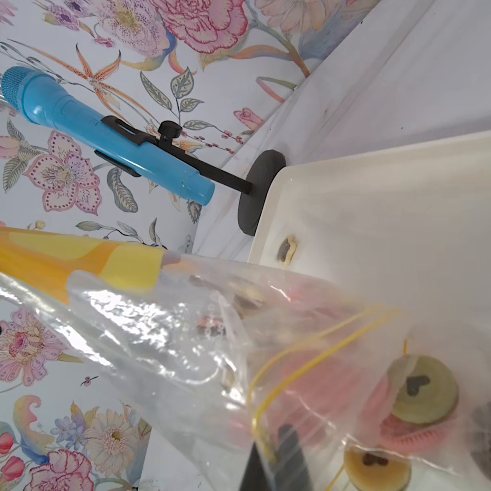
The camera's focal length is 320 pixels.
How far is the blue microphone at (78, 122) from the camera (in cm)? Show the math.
Physical size ≈ 23.4 cm
Endpoints: (3, 75), (206, 204)
Apparent size = √((206 - 3)² + (204 - 75)²) = 241 px
Depth = focal length · physical size / apparent size = 320 · 23.4 / 241 = 31.1 cm
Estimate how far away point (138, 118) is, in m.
0.67
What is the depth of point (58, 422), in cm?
68.4
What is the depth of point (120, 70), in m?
0.53
